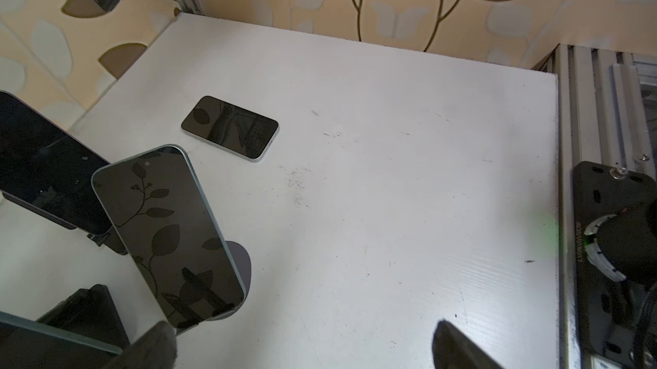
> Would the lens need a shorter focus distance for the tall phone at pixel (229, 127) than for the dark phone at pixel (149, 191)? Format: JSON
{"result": "no"}
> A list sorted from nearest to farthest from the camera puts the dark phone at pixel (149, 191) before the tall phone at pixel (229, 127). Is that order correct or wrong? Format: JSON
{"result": "correct"}
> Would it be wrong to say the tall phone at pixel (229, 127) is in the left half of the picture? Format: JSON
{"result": "no"}
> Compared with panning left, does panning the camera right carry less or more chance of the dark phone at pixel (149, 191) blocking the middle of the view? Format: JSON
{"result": "less"}
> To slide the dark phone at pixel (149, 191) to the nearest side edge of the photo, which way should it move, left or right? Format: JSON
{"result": "left"}
